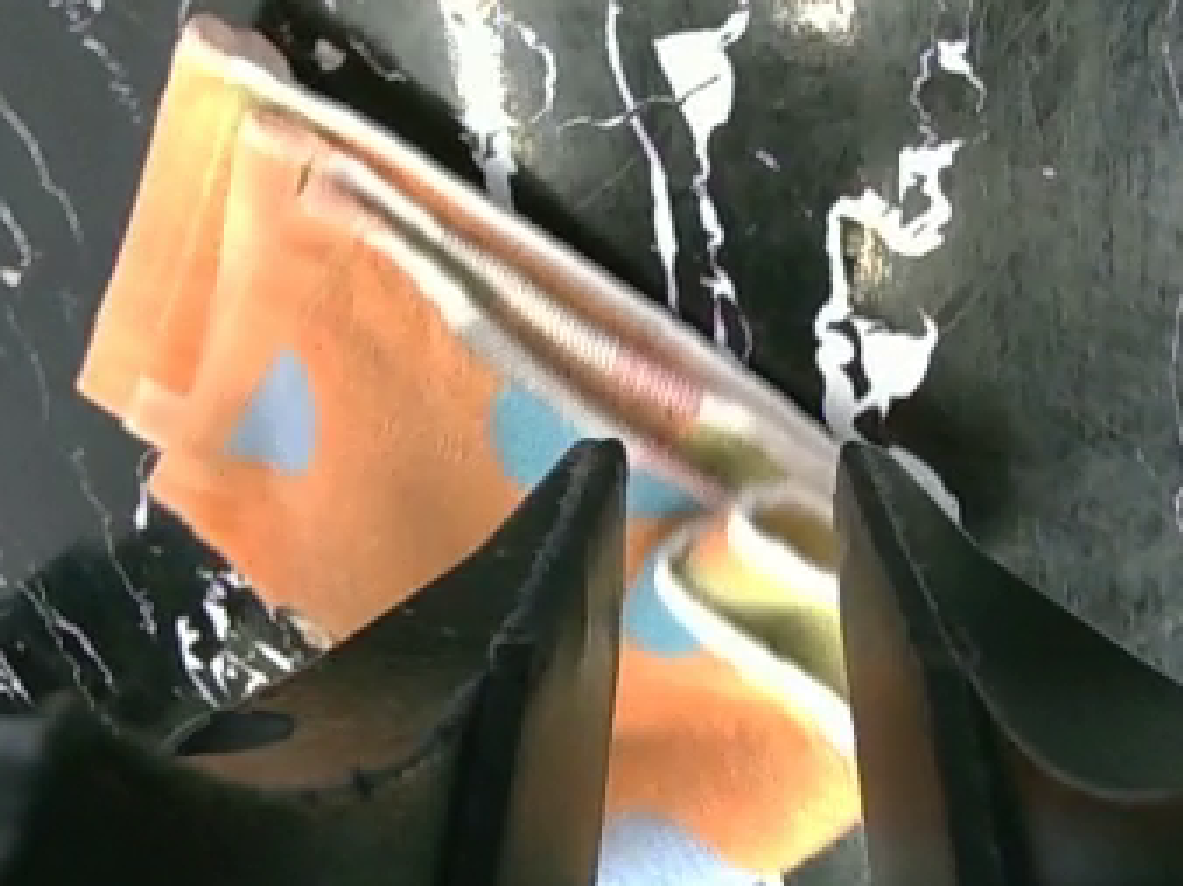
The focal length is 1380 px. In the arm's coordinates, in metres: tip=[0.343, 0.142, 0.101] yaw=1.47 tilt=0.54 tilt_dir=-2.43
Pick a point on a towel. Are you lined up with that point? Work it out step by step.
Towel: pixel (358, 358)
Going straight down, the gripper lands at: (961, 156)
Error right in the image ≈ -0.108 m
Error up in the image ≈ -0.049 m
Image right, in the arm's axes = (cos(yaw), sin(yaw)) = (cos(1.47), sin(1.47)) = (0.101, 0.995)
Image up, in the arm's axes = (-sin(yaw), cos(yaw)) = (-0.995, 0.101)
Move = error right × image right + error up × image up = -0.108 × (0.101, 0.995) + (-0.049) × (-0.995, 0.101) = (0.038, -0.112) m
Target = tip + move = (0.343, 0.142) + (0.038, -0.112) = (0.381, 0.030) m
Distance to move = √(0.038² + (-0.112)²) = 0.118 m
Lined up (within 0.02 m)? 0.118 ≥ 0.02, so no
